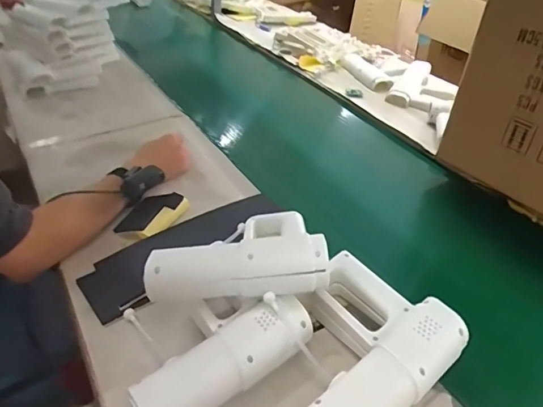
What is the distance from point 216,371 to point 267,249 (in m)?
0.14

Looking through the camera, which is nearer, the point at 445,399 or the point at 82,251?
the point at 445,399

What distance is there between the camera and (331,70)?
1.39 metres

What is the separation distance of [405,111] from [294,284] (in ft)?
2.63

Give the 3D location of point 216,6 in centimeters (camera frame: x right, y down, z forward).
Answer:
(-24.7, -88.2, 202.8)

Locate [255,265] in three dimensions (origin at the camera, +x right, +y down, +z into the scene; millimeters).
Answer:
(-18, 70, 513)

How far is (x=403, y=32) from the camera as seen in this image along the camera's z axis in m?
2.31

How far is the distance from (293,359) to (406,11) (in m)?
2.10

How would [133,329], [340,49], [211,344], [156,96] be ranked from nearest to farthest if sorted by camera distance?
[211,344], [133,329], [156,96], [340,49]

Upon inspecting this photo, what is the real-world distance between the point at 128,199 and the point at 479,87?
631 mm

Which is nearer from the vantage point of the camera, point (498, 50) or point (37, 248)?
point (37, 248)

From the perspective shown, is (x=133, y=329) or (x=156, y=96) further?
(x=156, y=96)

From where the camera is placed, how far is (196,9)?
2244 mm

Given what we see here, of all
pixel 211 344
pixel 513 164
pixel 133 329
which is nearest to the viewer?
pixel 211 344

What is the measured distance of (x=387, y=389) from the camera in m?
0.46

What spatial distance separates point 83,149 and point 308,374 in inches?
27.75

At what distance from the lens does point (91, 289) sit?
2.014 feet

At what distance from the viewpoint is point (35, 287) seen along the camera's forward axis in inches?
31.98

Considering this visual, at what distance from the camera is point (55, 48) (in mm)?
1440

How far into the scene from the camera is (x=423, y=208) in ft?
3.33

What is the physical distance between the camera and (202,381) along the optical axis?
0.47 m

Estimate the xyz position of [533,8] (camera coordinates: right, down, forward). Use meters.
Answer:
(0.402, -0.300, 0.696)

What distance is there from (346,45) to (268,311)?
123.3 centimetres
